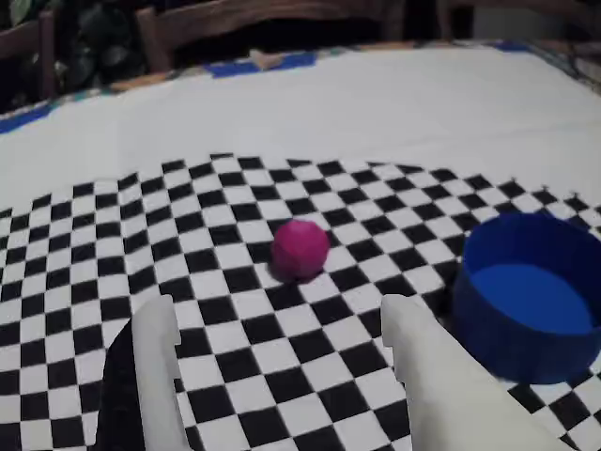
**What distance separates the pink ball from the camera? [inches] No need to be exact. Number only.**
11

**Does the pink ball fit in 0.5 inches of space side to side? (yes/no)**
No

